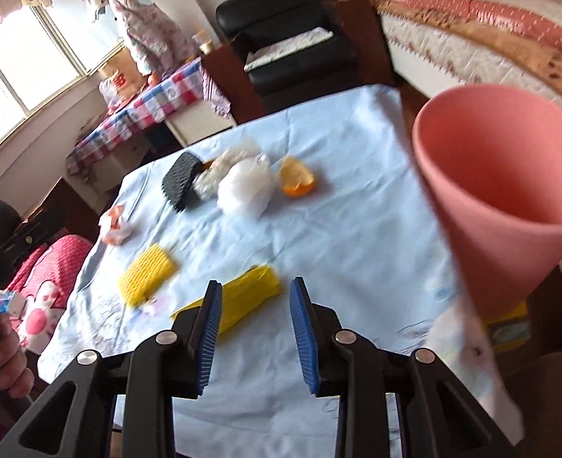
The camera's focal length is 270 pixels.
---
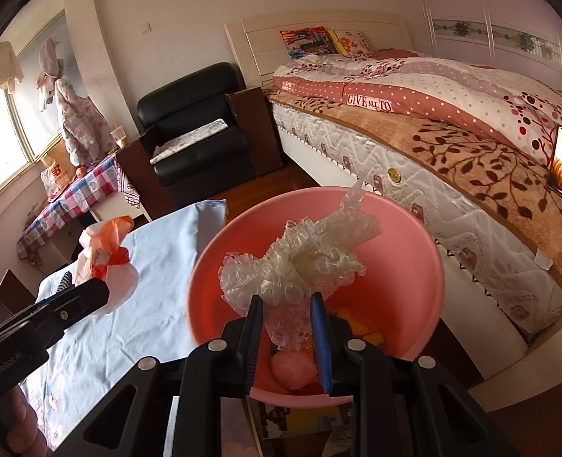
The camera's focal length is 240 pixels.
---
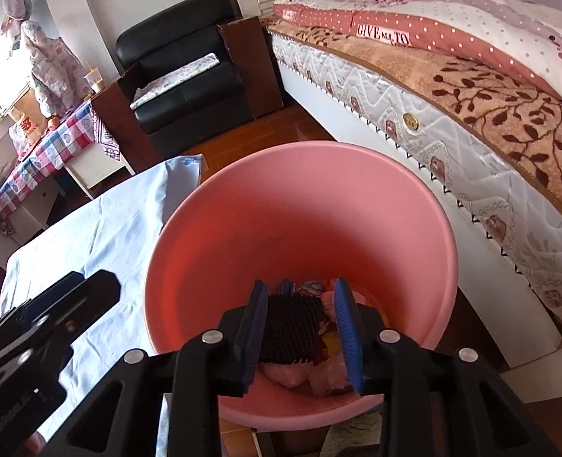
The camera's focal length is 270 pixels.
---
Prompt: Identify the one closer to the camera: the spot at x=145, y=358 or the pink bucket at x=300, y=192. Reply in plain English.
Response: Looks like the spot at x=145, y=358.

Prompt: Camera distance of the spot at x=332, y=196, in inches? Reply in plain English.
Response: Around 10.0 in.

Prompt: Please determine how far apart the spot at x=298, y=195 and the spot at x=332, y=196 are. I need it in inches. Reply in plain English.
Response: Just about 1.3 in.

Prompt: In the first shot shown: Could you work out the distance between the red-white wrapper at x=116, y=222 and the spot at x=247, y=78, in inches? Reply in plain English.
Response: Around 44.9 in.

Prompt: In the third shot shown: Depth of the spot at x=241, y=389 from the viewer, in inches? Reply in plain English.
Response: Approximately 2.7 in.

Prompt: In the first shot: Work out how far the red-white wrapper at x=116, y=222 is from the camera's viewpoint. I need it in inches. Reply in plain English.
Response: Roughly 14.6 in.

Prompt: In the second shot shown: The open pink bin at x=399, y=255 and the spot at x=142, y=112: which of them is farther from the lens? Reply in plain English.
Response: Farther: the spot at x=142, y=112

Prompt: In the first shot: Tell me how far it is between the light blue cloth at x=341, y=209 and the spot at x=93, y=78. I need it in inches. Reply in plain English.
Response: Around 105.2 in, point to point.

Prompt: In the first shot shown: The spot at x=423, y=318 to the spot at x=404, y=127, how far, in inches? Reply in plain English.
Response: 9.3 in

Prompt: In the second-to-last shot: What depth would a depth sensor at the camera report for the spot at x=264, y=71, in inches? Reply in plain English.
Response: 60.6 in from the camera.

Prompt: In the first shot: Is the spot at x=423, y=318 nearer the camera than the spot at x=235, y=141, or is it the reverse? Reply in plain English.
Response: The spot at x=423, y=318 is in front.

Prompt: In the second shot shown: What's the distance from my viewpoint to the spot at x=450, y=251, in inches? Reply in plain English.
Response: Its depth is about 15.6 in.

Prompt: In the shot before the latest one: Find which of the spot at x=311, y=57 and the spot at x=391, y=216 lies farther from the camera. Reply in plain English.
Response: the spot at x=311, y=57

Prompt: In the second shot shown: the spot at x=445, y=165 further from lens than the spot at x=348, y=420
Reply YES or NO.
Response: YES

